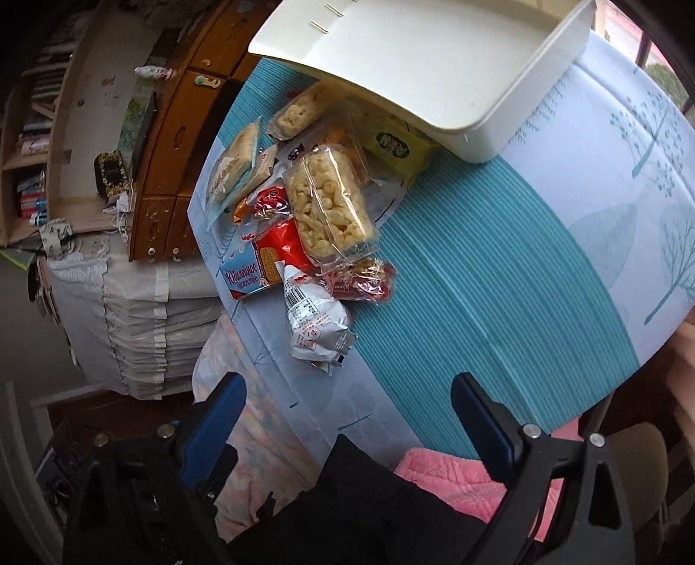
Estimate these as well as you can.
What distance separates the silver bag at pixel [315, 324] from the camera?
21.0 centimeters
Where along the depth axis is point [473, 178], counting from the camera?
18.4 centimeters
Which is further off, point [485, 341] or point [394, 402]?
point [394, 402]
What's the distance to point [539, 338] from the camera position?
17.0 centimeters
Work out whether point [394, 234] or point [123, 273] is the more distant one.
point [123, 273]
how far is the silver bag at pixel [315, 324] from point [473, 178] in real life
17.6 centimeters
How far away from the viewer does point [445, 410] sit?
22.7 centimeters
